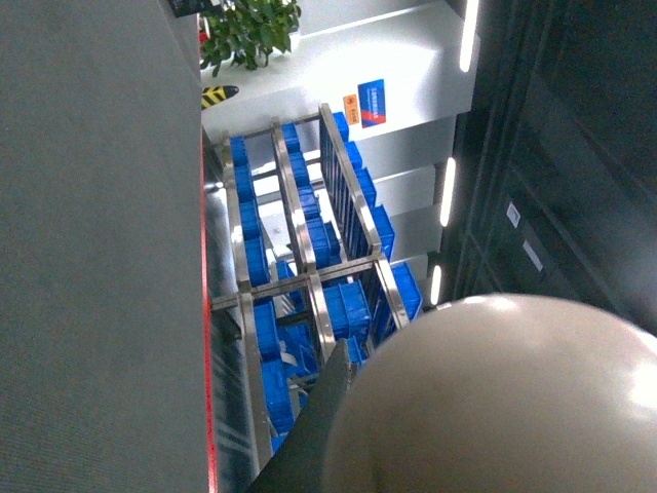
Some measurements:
Quick one: depth of pixel column 65, row 446?
1) 1.221 metres
2) 0.619 metres
3) 0.314 metres
3
How far does pixel column 59, row 455 lie from the point of view of this shot?
1) 0.169 metres
2) 0.306 metres
2
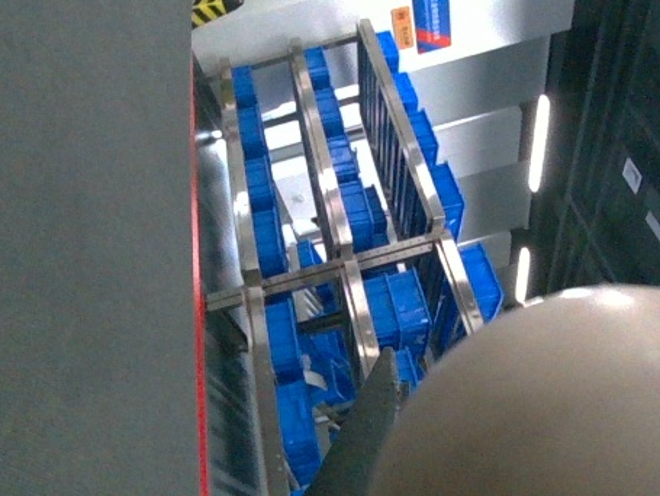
Quick one: depth of pixel column 476, row 393?
1) 0.080 metres
2) 0.287 metres
3) 0.152 metres
1
How far does pixel column 652, row 308 lie from the point of view of this shot?
1) 0.080 metres
2) 0.118 metres
1
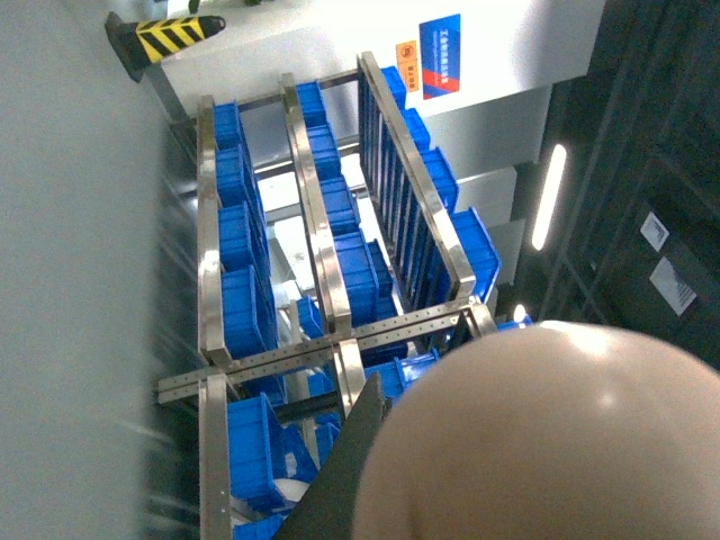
Quick one: depth of the tray at column 563, row 440?
1) 0.016 metres
2) 0.032 metres
3) 0.064 metres
4) 0.008 metres
3
How far does pixel column 615, row 468 lie from the point of view of this shot?
1) 0.114 metres
2) 0.216 metres
3) 0.061 metres
4) 0.032 metres
3
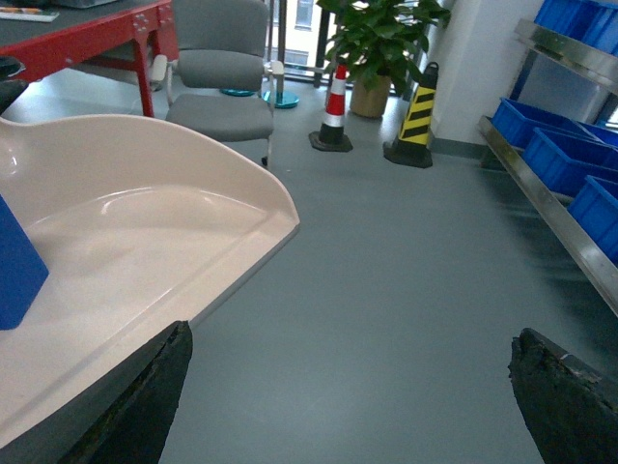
Quick one: depth of pixel column 569, row 404?
1) 0.313 metres
2) 0.156 metres
3) 0.078 metres
4) 0.039 metres
3
How far does the steel shelf at column 555, row 227 lie from the point of view of this shot?
1) 1.693 metres
2) 7.847 metres
3) 3.645 metres
4) 16.891 metres
1
